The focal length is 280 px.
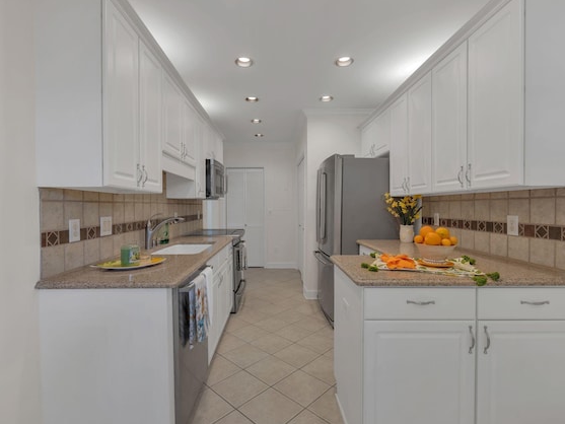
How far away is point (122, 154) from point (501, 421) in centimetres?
217

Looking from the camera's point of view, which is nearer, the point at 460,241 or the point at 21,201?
the point at 21,201

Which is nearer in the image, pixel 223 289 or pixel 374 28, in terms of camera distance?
pixel 374 28

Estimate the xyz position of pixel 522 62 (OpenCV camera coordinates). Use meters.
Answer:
(1.13, -0.70, 1.35)

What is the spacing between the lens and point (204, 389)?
191cm

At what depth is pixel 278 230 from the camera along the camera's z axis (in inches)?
223

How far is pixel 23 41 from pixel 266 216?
459 centimetres

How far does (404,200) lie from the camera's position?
274 cm

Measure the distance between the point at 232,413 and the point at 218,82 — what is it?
9.07ft

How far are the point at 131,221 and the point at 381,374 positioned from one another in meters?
1.95

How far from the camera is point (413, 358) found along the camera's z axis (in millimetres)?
1240

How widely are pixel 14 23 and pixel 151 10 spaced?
78cm

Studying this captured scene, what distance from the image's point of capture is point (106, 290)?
1.26 meters

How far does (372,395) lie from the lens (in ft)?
4.05

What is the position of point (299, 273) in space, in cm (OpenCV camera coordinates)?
(32, 115, 525)

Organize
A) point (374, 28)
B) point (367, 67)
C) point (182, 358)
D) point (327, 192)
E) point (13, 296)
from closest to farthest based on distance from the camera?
point (13, 296) < point (182, 358) < point (374, 28) < point (367, 67) < point (327, 192)

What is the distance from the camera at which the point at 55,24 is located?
1.26m

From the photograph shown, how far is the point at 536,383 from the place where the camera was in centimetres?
124

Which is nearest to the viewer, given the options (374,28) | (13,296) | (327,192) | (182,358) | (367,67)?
(13,296)

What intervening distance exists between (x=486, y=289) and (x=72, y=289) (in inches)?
73.6

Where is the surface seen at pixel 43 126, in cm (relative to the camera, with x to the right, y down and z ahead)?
(-113, -40, 128)

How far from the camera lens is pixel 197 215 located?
3959 mm
